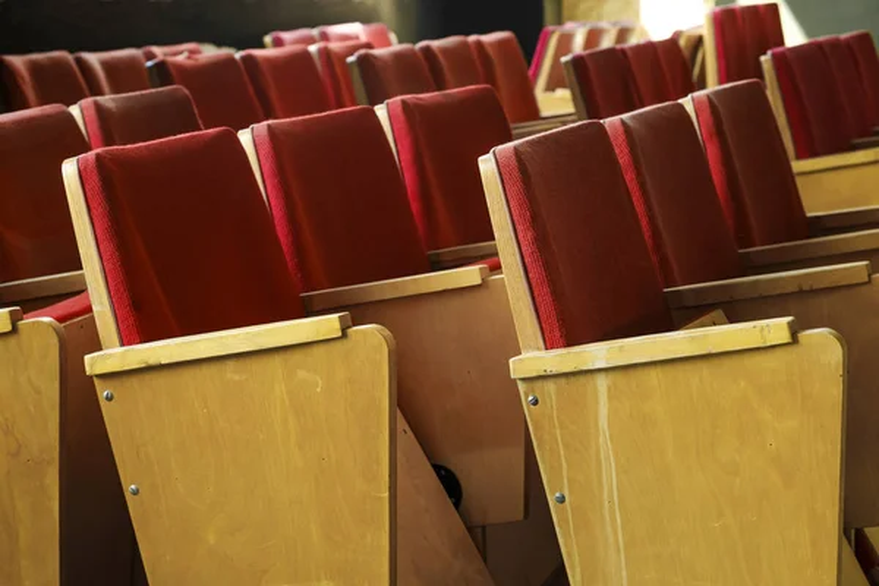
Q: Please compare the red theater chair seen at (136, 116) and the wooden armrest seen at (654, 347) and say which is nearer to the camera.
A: Looks like the wooden armrest.
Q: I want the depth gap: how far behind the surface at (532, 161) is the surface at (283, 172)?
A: It's 0.66 m farther away.
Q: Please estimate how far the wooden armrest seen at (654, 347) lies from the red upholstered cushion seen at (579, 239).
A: 0.35 m
